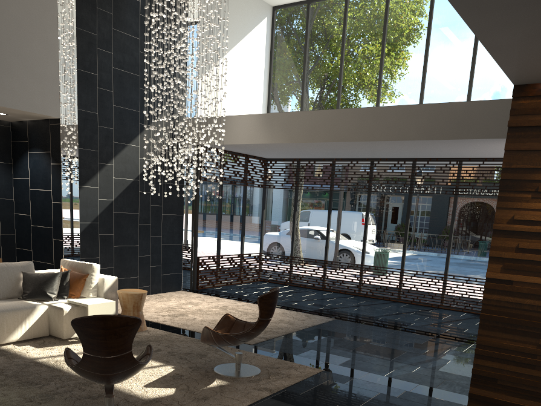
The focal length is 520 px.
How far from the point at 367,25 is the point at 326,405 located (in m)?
8.63

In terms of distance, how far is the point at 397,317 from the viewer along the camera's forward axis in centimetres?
876

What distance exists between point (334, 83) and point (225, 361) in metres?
7.46

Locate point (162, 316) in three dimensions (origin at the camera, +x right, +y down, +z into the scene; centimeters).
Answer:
(-164, 168, 772)

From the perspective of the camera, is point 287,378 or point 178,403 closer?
point 178,403

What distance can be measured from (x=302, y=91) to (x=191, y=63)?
376cm

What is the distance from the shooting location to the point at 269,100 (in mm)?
12377

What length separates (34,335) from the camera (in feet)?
19.5

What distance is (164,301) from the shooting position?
892 cm

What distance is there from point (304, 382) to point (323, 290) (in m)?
6.34

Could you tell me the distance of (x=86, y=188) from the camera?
27.6ft

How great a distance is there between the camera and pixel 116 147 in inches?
351

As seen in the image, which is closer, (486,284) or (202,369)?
(486,284)

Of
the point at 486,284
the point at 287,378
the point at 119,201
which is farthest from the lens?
the point at 119,201

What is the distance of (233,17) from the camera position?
446 inches

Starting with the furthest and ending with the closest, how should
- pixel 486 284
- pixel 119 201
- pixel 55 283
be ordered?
pixel 119 201 > pixel 55 283 > pixel 486 284

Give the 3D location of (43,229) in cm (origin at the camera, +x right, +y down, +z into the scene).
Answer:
(-358, 42, 832)

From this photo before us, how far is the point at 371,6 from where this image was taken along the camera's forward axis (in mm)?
11157

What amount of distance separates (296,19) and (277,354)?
8.26 m

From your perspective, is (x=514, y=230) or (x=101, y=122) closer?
(x=514, y=230)

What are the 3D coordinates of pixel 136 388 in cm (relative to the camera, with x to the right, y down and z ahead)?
(-123, 167, 453)

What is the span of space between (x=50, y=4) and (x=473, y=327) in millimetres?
7893

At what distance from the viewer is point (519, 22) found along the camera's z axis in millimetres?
3248
